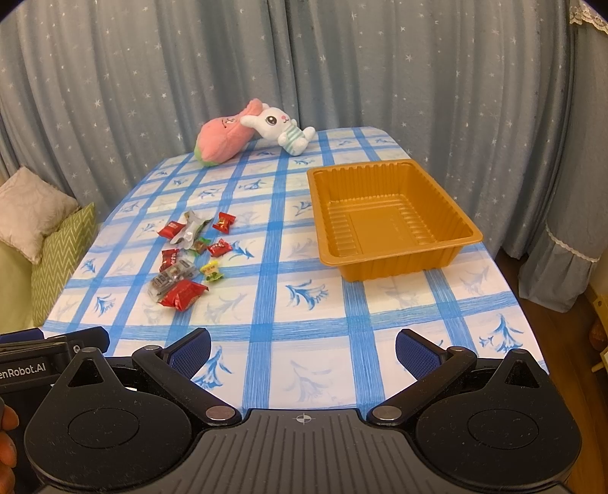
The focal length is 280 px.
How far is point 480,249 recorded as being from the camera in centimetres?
38.0

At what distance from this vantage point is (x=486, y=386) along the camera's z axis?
0.059 metres

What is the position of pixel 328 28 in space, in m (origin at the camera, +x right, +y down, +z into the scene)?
(0.081, -0.746, 0.677)

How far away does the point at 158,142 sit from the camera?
3.017 ft

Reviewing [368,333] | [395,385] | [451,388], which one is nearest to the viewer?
[451,388]

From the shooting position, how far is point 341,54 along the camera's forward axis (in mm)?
757

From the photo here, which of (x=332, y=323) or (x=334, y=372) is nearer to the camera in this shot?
(x=334, y=372)

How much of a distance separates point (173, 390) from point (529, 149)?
133.0 cm

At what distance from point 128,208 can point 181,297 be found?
0.461 metres

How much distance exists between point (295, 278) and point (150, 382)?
32.6 centimetres

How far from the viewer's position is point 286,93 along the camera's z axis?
0.823 metres

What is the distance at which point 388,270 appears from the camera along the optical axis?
355 mm

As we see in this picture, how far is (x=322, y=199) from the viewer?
1.649 feet

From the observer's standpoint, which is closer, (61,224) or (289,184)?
(289,184)

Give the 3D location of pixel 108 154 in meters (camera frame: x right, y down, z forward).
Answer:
(-0.788, -0.440, 0.900)

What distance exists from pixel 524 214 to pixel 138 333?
5.184ft

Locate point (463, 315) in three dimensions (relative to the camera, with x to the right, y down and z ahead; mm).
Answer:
(195, 64, 304)

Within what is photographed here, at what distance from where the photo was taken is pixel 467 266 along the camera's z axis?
1.181 feet

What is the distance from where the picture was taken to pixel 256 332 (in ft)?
1.093

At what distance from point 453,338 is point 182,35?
1.080 m

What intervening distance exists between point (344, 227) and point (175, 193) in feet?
1.493

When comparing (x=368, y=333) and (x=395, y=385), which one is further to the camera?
(x=368, y=333)

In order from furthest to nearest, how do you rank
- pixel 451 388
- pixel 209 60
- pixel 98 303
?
pixel 209 60 > pixel 98 303 > pixel 451 388
